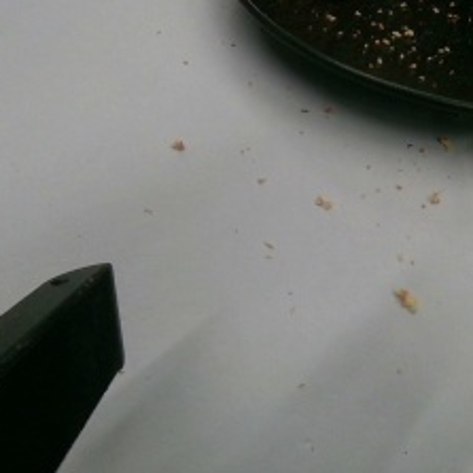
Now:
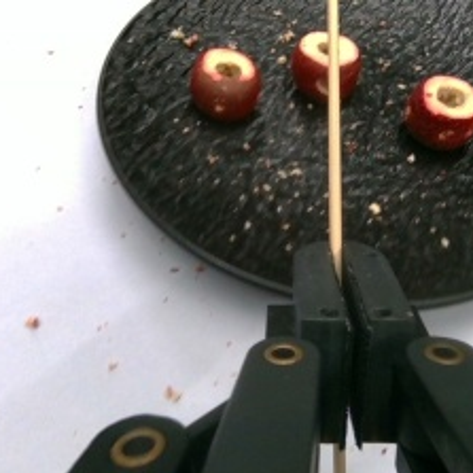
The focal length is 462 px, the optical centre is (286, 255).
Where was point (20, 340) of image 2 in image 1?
[168, 159]
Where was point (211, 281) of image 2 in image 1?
[340, 119]
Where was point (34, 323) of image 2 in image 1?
[180, 146]
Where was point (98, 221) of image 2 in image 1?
[224, 73]
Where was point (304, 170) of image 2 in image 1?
[415, 32]
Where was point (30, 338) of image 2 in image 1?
[178, 158]
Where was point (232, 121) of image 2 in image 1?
out of view
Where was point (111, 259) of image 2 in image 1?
[242, 101]
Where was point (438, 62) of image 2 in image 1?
out of view
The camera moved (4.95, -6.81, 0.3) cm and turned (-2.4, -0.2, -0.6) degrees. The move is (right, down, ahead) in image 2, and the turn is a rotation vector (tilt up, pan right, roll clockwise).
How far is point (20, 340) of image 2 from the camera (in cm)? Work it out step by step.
Same point in image 1: (168, 159)
Lens distortion: small
Without the rotation = (168, 159) rotated by (2.4, 0.2, 0.6) degrees = (170, 137)
Disparity in y = 137 - 340 = -203 px
Pixels from centre = 137 - 255 = -118 px
Depth = (focal length * move down - pixels from centre * move ahead) / disparity = (462 * (-6.81) - (-118) * 0.3) / (-203) = (-3146.22 - (-35.4)) / (-203) = -3110.82 / (-203) = 15.3 cm
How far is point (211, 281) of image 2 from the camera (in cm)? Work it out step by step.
Same point in image 1: (340, 119)
Lens distortion: small
Without the rotation = (340, 119) rotated by (2.4, 0.2, 0.6) degrees = (344, 98)
Disparity in y = 98 - 281 = -183 px
Pixels from centre = 98 - 255 = -157 px
Depth = (focal length * move down - pixels from centre * move ahead) / disparity = (462 * (-6.81) - (-157) * 0.3) / (-183) = (-3146.22 - (-47.1)) / (-183) = -3099.12 / (-183) = 16.9 cm
